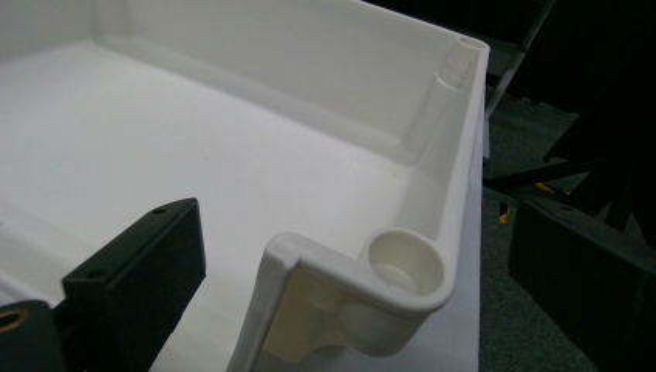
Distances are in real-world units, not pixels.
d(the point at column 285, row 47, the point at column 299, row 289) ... 207 millimeters
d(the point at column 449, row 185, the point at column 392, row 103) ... 153 millimeters
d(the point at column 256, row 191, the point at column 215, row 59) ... 141 millimeters
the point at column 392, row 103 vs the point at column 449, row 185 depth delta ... 141 millimeters
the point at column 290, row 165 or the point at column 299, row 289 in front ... the point at column 299, row 289
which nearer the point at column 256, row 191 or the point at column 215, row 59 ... the point at column 256, row 191
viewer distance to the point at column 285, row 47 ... 241 millimeters
